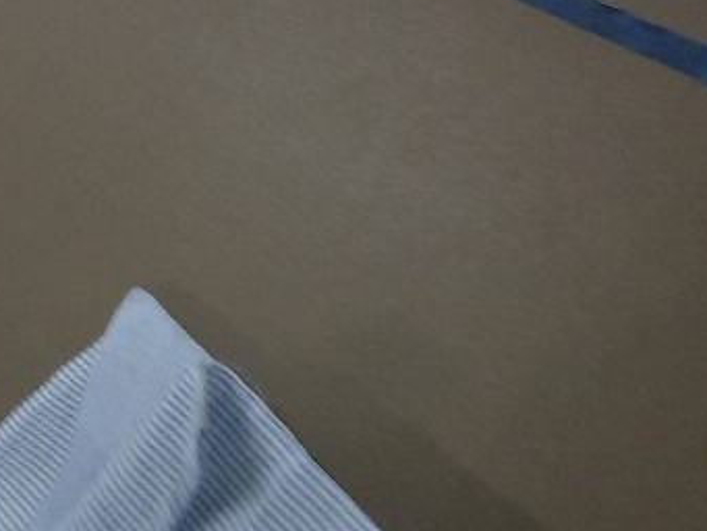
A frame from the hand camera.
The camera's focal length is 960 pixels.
Who is nearer to the camera, the surface at (220, 220) or the surface at (540, 529)?
A) the surface at (540, 529) B) the surface at (220, 220)
=> A
From the surface at (419, 332), how far is the surface at (459, 303)?
A) 3.2 inches B) 1.8 inches C) 0.5 inches D) 1.0 inches
=> C
Give the depth of the surface at (272, 44) relative to the camera.
A) 13.2 inches B) 6.2 inches
=> A
Could you tell me how far apart the surface at (272, 44) and the surface at (705, 21) really are?
A) 11.3 inches B) 23.8 inches C) 2.6 inches D) 5.4 inches
=> D
how far away is the surface at (459, 303) from the camera in this shot
A) 19.0 inches B) 11.0 inches
=> B
From where this photo was taken, how far away is the surface at (705, 21)?
A) 11.1 inches B) 17.9 inches C) 46.3 inches D) 28.8 inches
=> A
